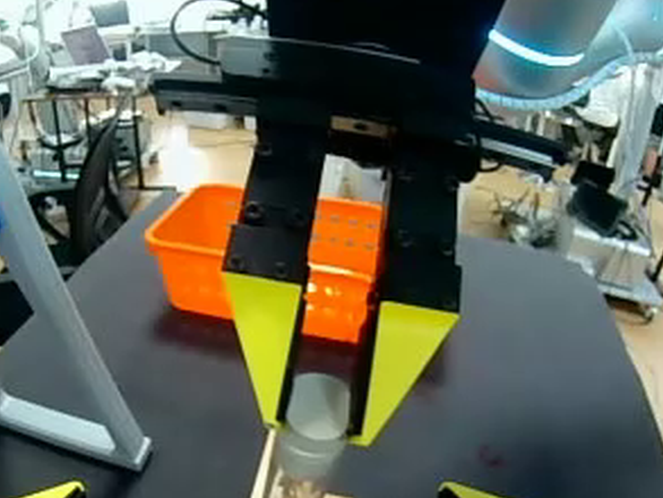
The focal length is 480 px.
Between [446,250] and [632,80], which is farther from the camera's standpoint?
[632,80]

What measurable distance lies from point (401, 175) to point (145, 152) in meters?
3.15

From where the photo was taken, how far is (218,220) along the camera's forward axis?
0.57 metres

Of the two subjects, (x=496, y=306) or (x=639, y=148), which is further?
(x=639, y=148)

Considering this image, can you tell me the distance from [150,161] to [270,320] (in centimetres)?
312.4

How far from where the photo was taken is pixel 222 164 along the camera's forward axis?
117.88 inches

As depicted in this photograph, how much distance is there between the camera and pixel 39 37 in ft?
7.56

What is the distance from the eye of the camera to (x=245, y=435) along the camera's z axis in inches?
14.21

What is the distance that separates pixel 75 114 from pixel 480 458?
2900 millimetres

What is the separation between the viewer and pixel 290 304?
16.0 cm

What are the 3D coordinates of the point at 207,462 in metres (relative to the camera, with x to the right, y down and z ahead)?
(-0.093, 0.163, 0.332)

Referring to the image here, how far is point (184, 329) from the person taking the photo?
0.46 m

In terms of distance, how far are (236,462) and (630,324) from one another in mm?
2219

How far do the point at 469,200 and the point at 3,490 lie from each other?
2.98m

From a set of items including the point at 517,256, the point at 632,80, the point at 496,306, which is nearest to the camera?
the point at 496,306

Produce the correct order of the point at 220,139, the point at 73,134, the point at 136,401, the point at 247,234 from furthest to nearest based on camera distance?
the point at 220,139 > the point at 73,134 > the point at 136,401 > the point at 247,234

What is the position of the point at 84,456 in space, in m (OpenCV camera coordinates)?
(-0.191, 0.160, 0.314)

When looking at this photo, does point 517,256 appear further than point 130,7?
No

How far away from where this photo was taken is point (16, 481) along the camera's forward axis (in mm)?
280

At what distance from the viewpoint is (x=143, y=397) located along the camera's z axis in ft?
1.25

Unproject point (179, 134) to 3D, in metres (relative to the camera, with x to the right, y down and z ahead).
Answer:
(-1.148, -0.917, 3.552)

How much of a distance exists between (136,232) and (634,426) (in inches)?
26.09

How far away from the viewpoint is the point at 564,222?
6.824ft
